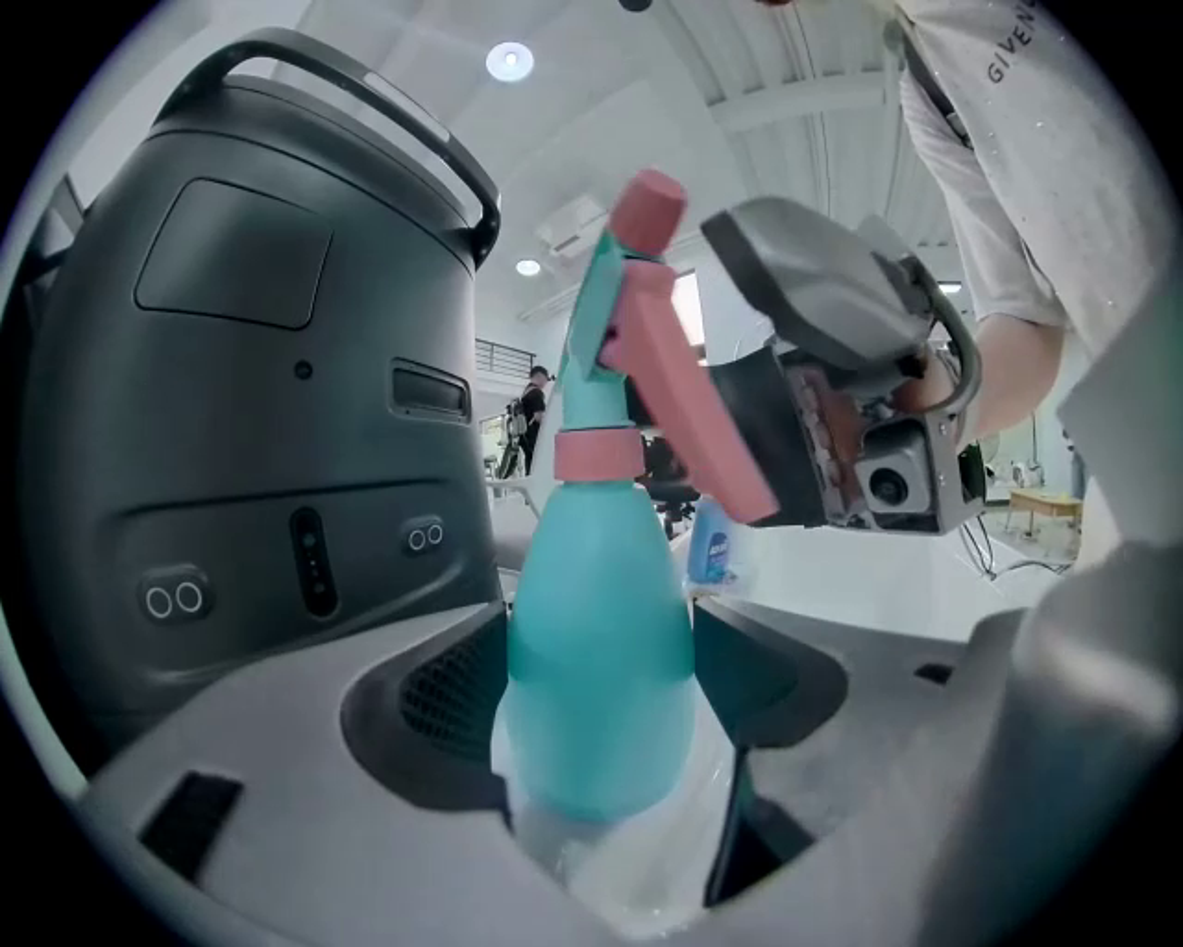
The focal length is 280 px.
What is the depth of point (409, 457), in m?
0.254
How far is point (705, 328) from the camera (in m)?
4.297
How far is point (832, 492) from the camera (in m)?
0.113
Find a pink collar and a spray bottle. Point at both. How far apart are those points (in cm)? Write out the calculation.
Pink collar: pixel (596, 454), depth: about 7.9 cm
Spray bottle: pixel (596, 664), depth: about 6.6 cm
Difference in the image plane: about 5.7 cm
Depth difference = 7.9 - 6.6 = 1.3 cm
Distance = sqrt(difference in the image plane^2 + depth difference^2) = sqrt(5.7^2 + 1.3^2) = 5.8 cm
